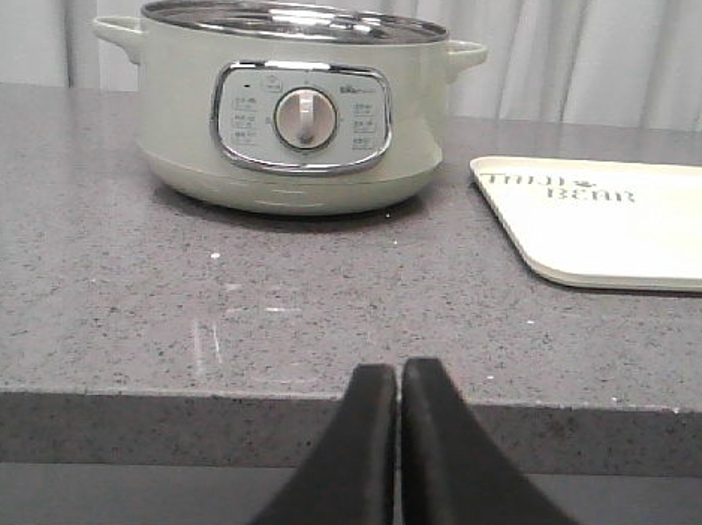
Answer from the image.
The pot at (282, 106) sits 0.38 m from the gripper's fingertips.
